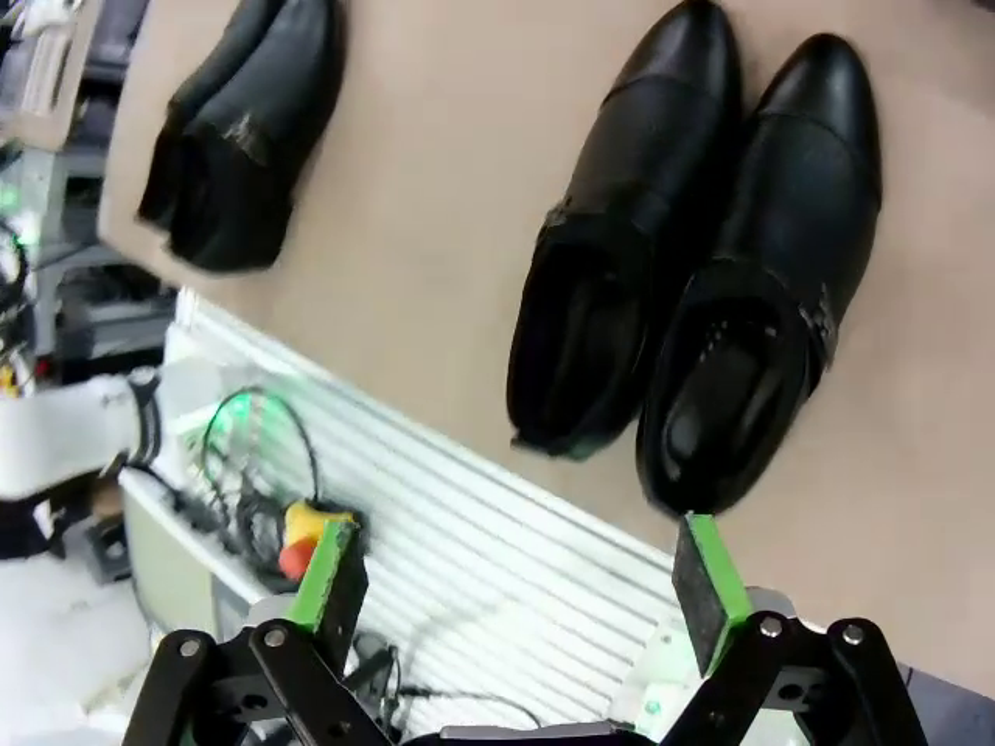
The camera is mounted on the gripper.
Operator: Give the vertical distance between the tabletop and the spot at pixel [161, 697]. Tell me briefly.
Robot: Measured up from the tabletop, the spot at pixel [161, 697] is at 0.309m.
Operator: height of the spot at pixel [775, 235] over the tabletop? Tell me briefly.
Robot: Measured up from the tabletop, the spot at pixel [775, 235] is at 0.079m.
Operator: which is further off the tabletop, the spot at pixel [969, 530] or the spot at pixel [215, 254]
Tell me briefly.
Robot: The one that's higher is the spot at pixel [215, 254].
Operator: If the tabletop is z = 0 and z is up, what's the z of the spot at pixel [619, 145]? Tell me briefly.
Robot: Measured up from the tabletop, the spot at pixel [619, 145] is at 0.064m.
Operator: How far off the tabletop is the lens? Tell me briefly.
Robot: The camera is 0.338m above the tabletop.
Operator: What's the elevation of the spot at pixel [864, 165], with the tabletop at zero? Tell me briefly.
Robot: The spot at pixel [864, 165] is 0.038m above the tabletop.
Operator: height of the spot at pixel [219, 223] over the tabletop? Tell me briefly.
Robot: Measured up from the tabletop, the spot at pixel [219, 223] is at 0.073m.
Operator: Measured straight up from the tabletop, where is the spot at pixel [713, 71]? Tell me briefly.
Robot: Measured up from the tabletop, the spot at pixel [713, 71] is at 0.039m.
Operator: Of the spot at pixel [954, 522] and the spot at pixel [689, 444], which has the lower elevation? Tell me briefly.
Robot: The one that's lower is the spot at pixel [954, 522].
